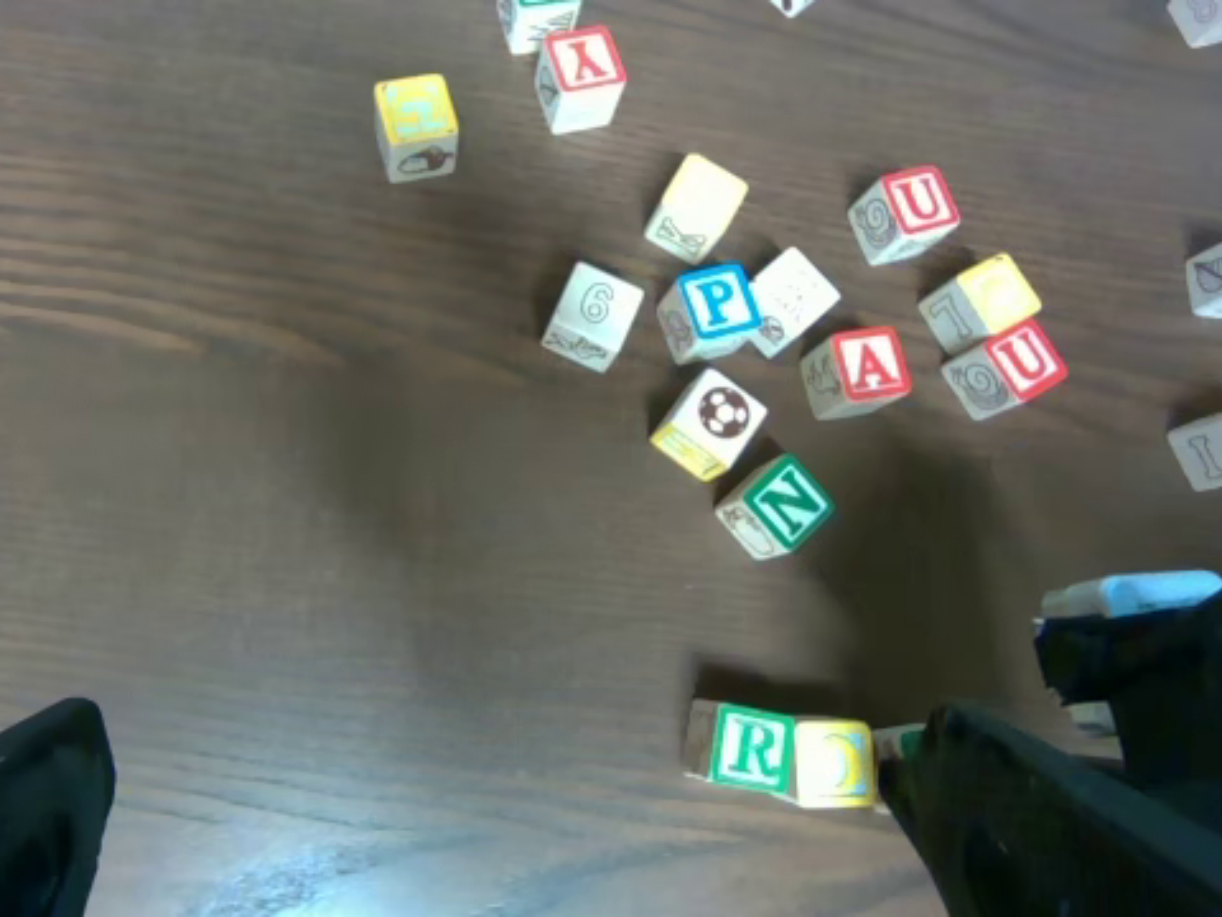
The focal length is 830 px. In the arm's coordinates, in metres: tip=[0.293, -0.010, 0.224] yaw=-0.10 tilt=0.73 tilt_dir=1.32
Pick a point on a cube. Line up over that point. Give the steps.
Cube: at (866, 370)
Going straight down, the gripper lands at: (418, 702)
Offset right in the image: about 0.178 m
Offset up in the image: about 0.132 m
Image right, in the arm's axes = (cos(yaw), sin(yaw)) = (cos(-0.10), sin(-0.10)) = (0.995, -0.100)
Image up, in the arm's axes = (-sin(yaw), cos(yaw)) = (0.100, 0.995)
Move = offset right * image right + offset up * image up = 0.178 * (0.995, -0.100) + 0.132 * (0.100, 0.995) = (0.190, 0.114) m
Goal = tip + move = (0.293, -0.010) + (0.190, 0.114) = (0.483, 0.104) m
Distance to move = sqrt(0.190^2 + 0.114^2) = 0.222 m
Lined up before moving (within 0.02 m)? 0.222 >= 0.02, so no
